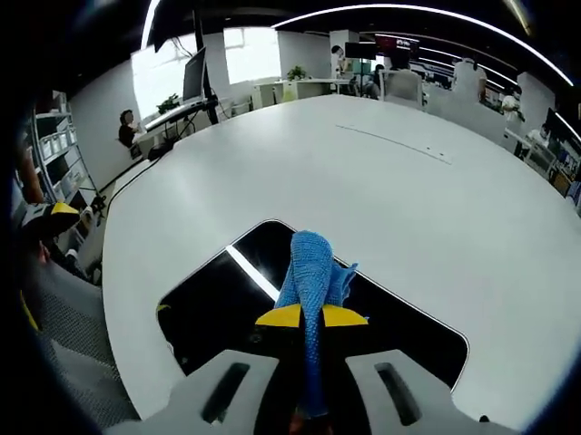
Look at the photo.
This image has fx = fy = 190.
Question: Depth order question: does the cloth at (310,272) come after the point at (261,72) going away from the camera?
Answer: No.

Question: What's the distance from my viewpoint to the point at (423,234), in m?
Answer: Roughly 0.168 m.

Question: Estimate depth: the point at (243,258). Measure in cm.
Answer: Somewhere near 16.2 cm.

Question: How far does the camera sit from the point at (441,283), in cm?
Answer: Around 12.7 cm.

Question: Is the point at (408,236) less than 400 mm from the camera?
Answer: Yes.

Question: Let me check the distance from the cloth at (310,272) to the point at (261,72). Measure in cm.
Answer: Approximately 547.9 cm.

